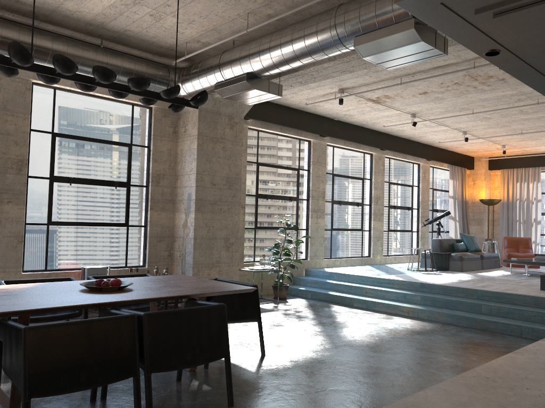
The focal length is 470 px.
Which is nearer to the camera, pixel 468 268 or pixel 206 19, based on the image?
pixel 206 19

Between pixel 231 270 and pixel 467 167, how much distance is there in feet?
32.0

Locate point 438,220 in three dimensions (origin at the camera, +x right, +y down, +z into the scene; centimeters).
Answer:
(437, 44, 1245)

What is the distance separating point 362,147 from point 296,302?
4449mm

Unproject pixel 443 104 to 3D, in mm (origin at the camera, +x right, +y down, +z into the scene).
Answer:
(3163, -1835, 8726)

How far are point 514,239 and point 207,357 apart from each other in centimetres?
1118

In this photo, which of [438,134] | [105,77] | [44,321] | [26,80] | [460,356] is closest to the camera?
[105,77]

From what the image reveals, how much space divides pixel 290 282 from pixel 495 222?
336 inches

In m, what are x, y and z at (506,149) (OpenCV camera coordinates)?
(6.60, -1.54, 13.31)

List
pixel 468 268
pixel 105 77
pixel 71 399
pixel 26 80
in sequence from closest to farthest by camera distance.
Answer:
pixel 71 399 < pixel 105 77 < pixel 26 80 < pixel 468 268

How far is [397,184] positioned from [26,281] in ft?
31.6

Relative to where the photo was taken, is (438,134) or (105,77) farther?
(438,134)

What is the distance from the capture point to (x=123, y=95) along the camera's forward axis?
4.36 m

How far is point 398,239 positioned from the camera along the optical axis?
12.3 m

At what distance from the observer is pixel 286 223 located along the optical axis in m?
8.61

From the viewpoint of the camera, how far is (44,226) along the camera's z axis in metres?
6.37

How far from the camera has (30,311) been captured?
10.1ft

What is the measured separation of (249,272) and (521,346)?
15.2 ft

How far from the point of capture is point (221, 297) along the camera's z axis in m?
4.48

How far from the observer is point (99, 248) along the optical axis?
6882 mm

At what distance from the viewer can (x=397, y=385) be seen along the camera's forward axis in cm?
405

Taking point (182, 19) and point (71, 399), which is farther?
point (182, 19)

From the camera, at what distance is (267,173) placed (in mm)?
9184
